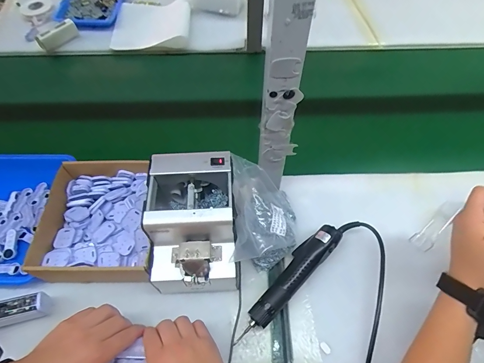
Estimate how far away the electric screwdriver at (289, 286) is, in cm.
49.3
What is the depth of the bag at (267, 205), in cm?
49.3
